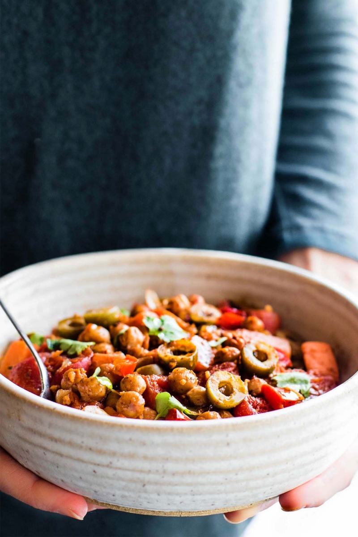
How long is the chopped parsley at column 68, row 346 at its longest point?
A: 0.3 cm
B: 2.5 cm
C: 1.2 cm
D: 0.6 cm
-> B
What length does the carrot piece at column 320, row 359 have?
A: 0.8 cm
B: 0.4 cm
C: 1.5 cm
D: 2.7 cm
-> D
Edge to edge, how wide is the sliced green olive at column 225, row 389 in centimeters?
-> 1.9 cm
